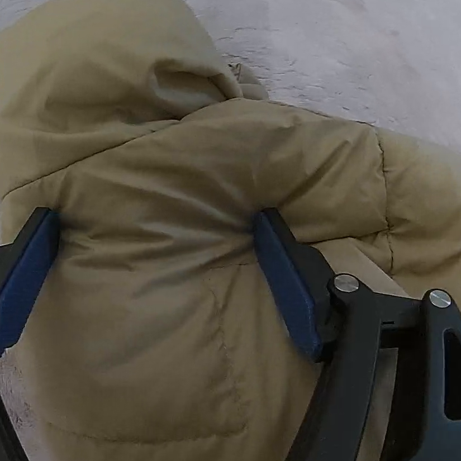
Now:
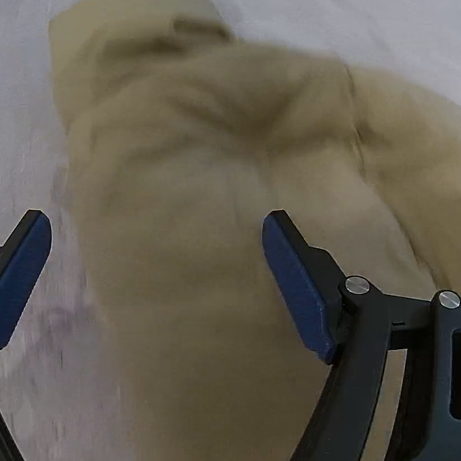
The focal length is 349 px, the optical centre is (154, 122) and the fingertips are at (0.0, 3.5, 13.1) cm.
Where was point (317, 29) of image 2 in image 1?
[333, 45]
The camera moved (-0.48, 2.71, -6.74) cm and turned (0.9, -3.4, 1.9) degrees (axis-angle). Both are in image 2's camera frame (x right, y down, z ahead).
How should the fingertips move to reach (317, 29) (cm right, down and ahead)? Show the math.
Same point in image 1: (333, 45)
Lens distortion: significant, but it mostly cancels in the depth
Corrected for the turn = (333, 45) rotated by (-0.9, 3.4, -1.9) degrees = (357, 42)
Parallax in x = 357 − 317 = 40 px
Pixels from centre = 357 − 154 = 203 px
Depth = (focal length × move right − pixels from centre × move ahead) / parallax = (349 × (-0.48) − 203 × (-6.74)) / 40 = (-167.52 − (-1368.22)) / 40 = 1200.7 / 40 = 30.0 cm
Right of the camera ≈ 15.6 cm
Down from the camera ≈ -8.9 cm
Offset = (right, down, depth) − fingertips = (15.6, -8.9, 30.0) − (0.0, 3.5, 13.1) = (15.6, -12.4, 16.9) cm
If I closed now, would that point be between the fingertips? no
